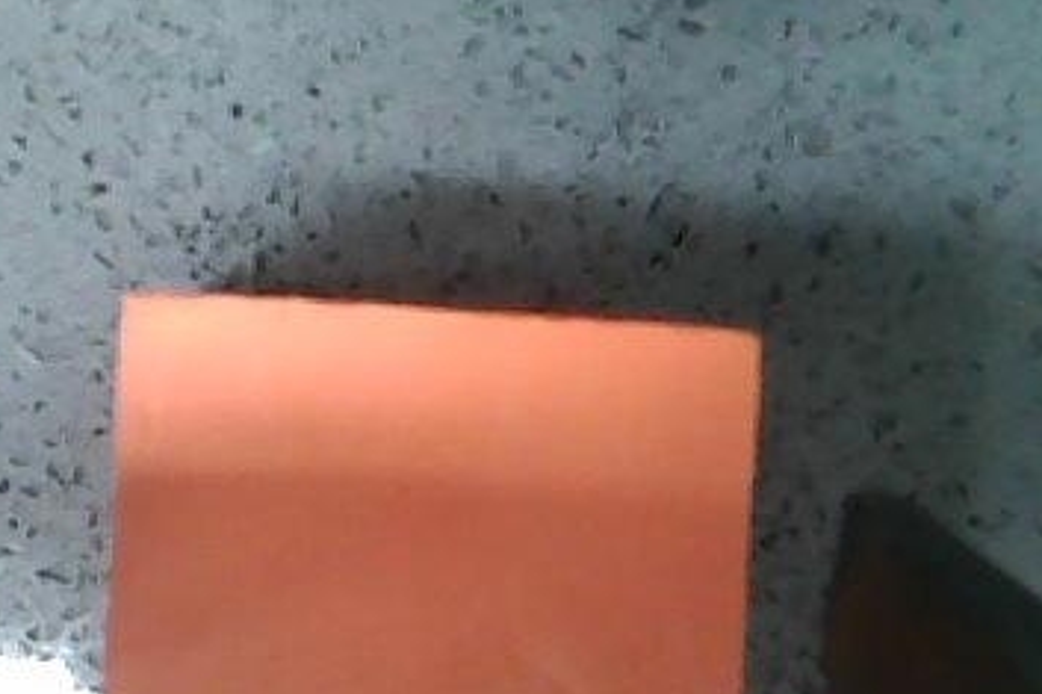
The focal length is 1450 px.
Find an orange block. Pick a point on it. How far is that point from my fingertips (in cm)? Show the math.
Where the fingertips would meet: at (437, 618), depth ≈ 11.7 cm
Orange block: at (426, 624), depth ≈ 13.2 cm
Forward = object depth - fingertip depth = 13.2 - 11.7 = 1.5 cm
Right of the fingertips ≈ -0.1 cm
Down from the fingertips ≈ 0.5 cm
Straight-line distance = √(forward² + right² + down²) = √(1.5² + (-0.1)² + 0.5²) = 1.6 cm
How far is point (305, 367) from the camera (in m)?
0.13
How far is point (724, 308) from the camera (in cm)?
19.6
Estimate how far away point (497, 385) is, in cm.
13.4
